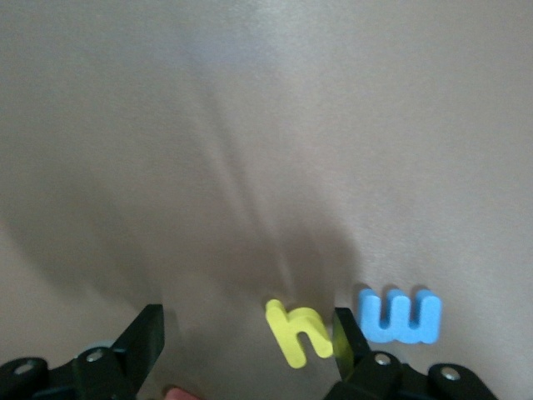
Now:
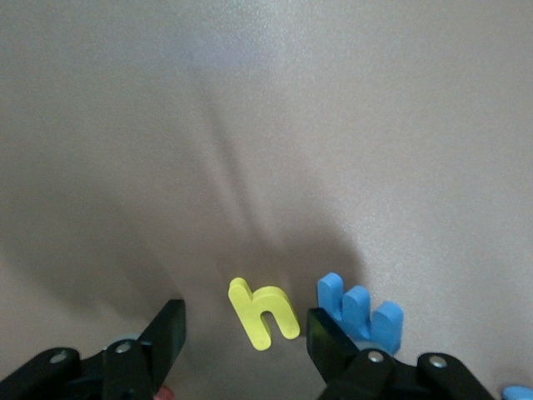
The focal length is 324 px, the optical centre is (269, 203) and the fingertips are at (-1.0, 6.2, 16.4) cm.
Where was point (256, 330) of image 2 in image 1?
[291, 350]
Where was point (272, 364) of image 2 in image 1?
[306, 381]
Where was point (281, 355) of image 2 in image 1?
[315, 372]
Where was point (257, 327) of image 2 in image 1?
[293, 346]
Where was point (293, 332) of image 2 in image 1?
[326, 352]
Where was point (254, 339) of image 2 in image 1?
[290, 358]
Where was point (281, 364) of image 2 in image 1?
[314, 381]
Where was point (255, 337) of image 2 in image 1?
[290, 356]
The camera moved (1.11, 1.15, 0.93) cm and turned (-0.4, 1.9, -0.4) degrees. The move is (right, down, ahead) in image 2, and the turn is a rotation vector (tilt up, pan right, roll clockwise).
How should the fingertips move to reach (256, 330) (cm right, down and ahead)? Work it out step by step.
Match in image 1: (291, 350)
Lens distortion: small
Corrected for the turn = (291, 350) rotated by (0.4, -1.9, 0.4) degrees = (279, 347)
Shift in x = 279 - 256 = 23 px
Pixels from centre = 279 - 269 = 10 px
Depth = (focal length * move right - pixels from centre * move ahead) / shift = (324 * 1.11 - 10 * 0.93) / 23 = (359.64 - 9.3) / 23 = 350.34 / 23 = 15.2 cm
Right of the camera = (x - centre x) * depth / focal length = (256 - 269) * 15.2 / 324 = -0.6 cm
Down from the camera = (y - centre y) * depth / focal length = (330 - 203) * 15.2 / 324 = 6.0 cm
From the fingertips = (right, down, depth) - fingertips = (-0.6, 6.0, 15.2) - (-1.0, 6.2, 16.4) = (0.4, -0.2, -1.2) cm
If I closed now, would that point be between the fingertips? yes
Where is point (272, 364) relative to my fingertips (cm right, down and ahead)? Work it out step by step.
Match in image 1: (306, 381)
Lens distortion: small
Corrected for the turn = (306, 381) rotated by (0.4, -1.9, 0.4) degrees = (294, 378)
Shift in x = 294 - 272 = 22 px
Pixels from centre = 294 - 269 = 25 px
Depth = (focal length * move right - pixels from centre * move ahead) / shift = (324 * 1.11 - 25 * 0.93) / 22 = (359.64 - 23.25) / 22 = 336.39 / 22 = 15.3 cm
Right of the camera = (x - centre x) * depth / focal length = (272 - 269) * 15.3 / 324 = 0.1 cm
Down from the camera = (y - centre y) * depth / focal length = (364 - 203) * 15.3 / 324 = 7.6 cm
From the fingertips = (right, down, depth) - fingertips = (0.1, 7.6, 15.3) - (-1.0, 6.2, 16.4) = (1.1, 1.4, -1.1) cm
If I closed now, would that point be between the fingertips? maybe
